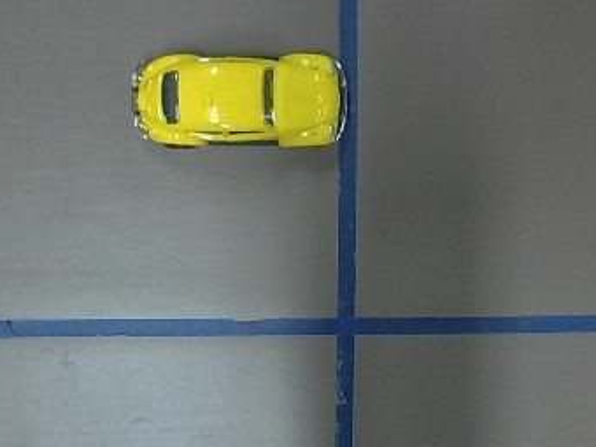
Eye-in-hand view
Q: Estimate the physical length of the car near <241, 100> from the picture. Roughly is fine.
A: approx. 5 inches
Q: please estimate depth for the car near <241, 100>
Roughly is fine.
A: approx. 16 inches
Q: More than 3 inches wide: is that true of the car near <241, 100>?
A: no
